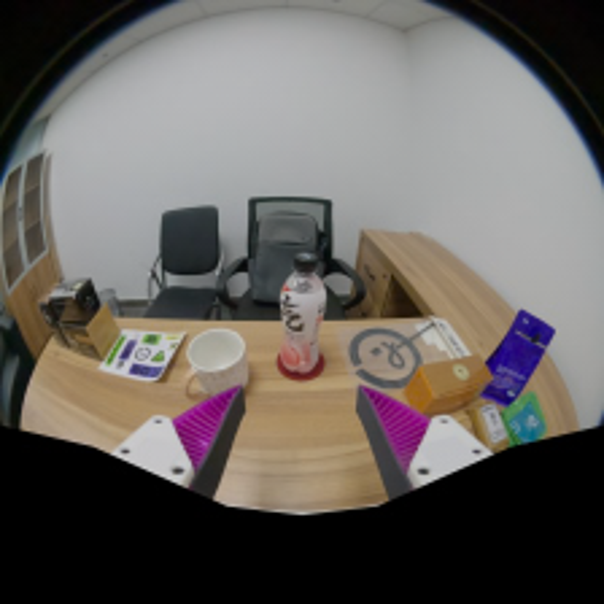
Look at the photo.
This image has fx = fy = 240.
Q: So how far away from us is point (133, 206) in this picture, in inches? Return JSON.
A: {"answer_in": 49.4}
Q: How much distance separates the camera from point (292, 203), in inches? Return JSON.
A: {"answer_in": 43.6}
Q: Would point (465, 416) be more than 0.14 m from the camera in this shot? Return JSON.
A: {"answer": true}
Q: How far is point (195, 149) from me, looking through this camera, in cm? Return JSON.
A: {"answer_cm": 114.2}
